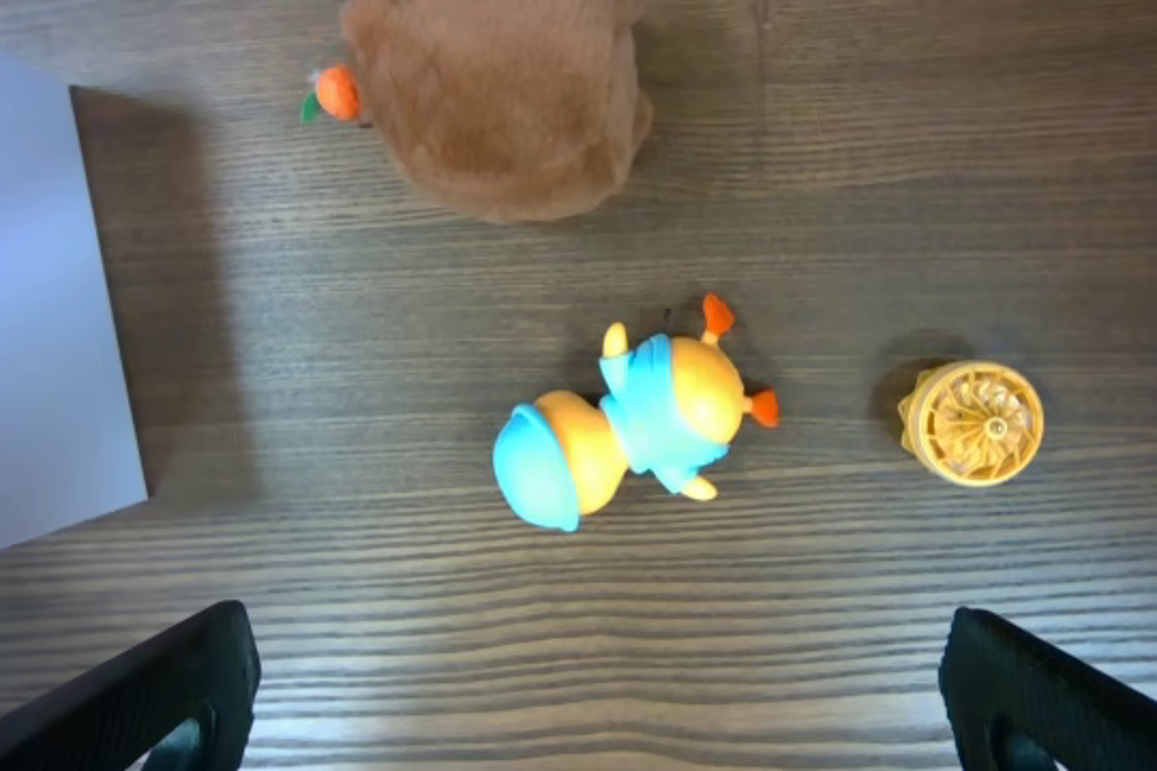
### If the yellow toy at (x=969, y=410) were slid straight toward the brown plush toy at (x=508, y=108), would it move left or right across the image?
Left

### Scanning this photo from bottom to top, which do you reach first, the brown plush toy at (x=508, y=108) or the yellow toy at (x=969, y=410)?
The yellow toy

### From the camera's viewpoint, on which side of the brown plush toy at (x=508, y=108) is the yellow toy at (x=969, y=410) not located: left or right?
Left

